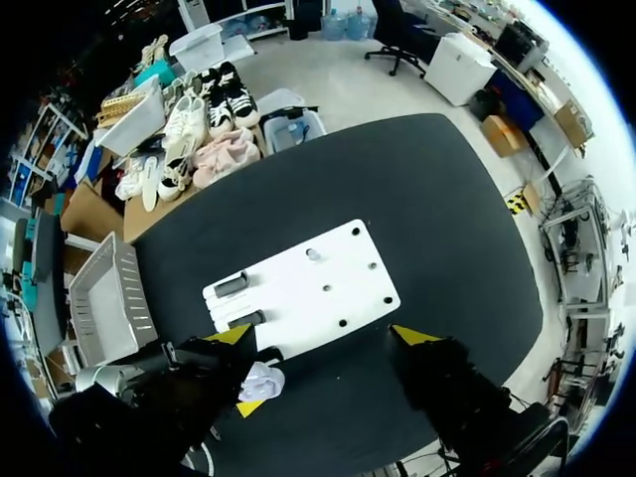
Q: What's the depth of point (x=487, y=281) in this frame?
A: 0.331 metres
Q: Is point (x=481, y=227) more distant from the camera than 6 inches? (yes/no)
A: Yes
